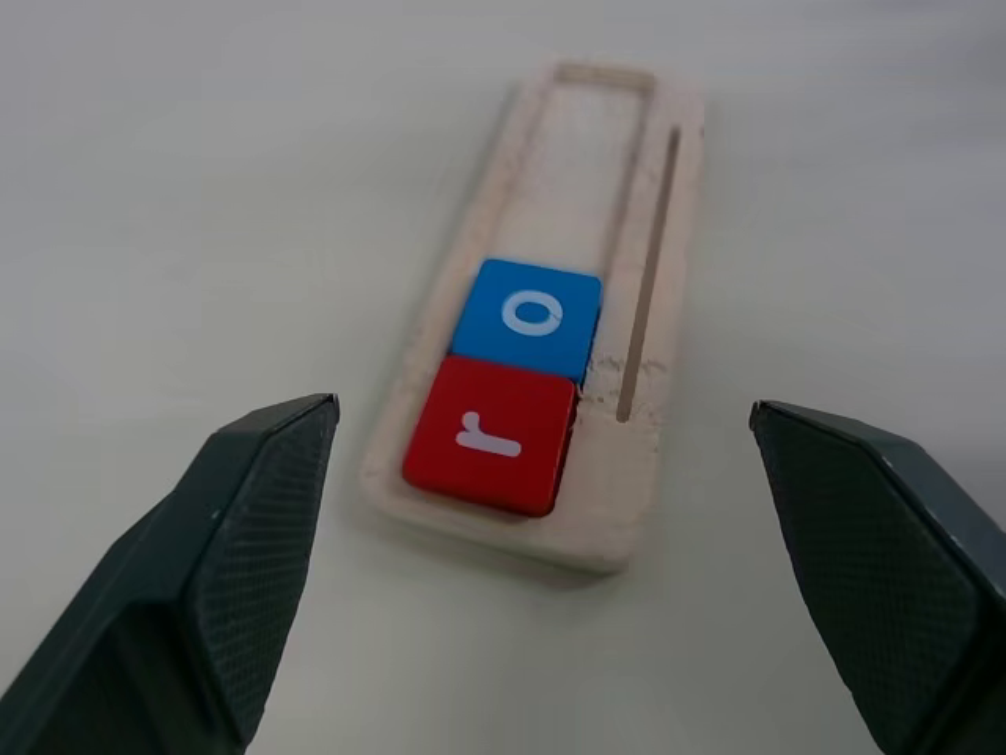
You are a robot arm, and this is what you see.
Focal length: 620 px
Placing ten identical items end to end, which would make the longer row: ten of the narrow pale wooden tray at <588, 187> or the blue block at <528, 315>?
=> the narrow pale wooden tray
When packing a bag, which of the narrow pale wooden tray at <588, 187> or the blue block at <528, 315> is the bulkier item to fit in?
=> the narrow pale wooden tray
